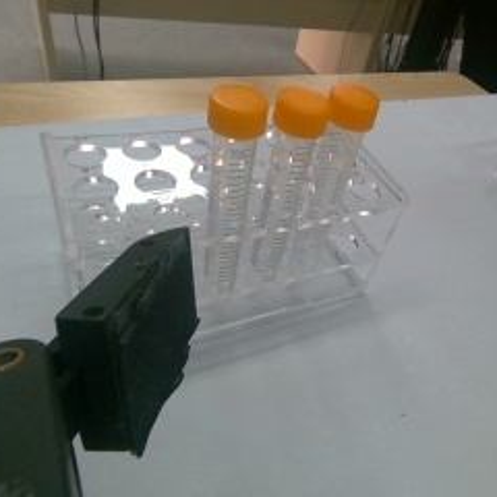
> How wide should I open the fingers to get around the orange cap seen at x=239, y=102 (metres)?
approx. 0.020 metres
